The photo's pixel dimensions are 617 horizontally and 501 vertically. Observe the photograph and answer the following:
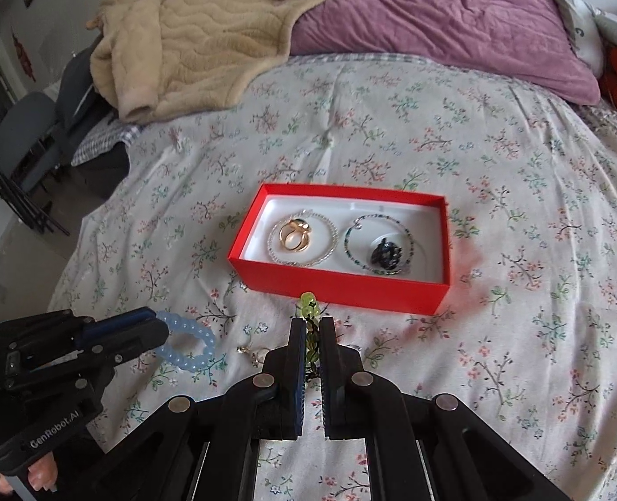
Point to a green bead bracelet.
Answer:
(309,305)

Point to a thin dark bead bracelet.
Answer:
(351, 248)

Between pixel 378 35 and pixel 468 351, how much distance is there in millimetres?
629

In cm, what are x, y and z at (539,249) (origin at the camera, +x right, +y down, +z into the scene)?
(25.1, -0.3, 22.0)

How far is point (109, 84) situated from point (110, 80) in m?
0.017

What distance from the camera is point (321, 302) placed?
0.248 m

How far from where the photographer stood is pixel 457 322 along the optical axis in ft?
0.674

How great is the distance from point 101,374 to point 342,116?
1.363 ft

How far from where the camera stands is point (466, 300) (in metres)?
0.217

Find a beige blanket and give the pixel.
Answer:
(197, 33)

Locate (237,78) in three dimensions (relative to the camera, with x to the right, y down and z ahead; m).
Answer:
(-0.147, -0.354, 0.467)

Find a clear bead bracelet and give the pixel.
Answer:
(328, 248)

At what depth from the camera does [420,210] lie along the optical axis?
23.7 centimetres

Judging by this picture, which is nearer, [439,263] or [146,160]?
[439,263]

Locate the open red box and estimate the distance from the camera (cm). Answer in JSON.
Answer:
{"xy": [335, 288], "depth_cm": 22.0}

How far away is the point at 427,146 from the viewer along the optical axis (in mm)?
331

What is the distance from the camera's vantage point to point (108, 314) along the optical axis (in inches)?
11.71

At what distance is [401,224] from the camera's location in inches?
9.33

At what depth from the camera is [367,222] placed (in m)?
0.249

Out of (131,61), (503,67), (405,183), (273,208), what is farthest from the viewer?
(131,61)

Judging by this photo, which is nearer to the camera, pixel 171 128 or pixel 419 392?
pixel 419 392

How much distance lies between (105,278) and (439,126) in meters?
0.556
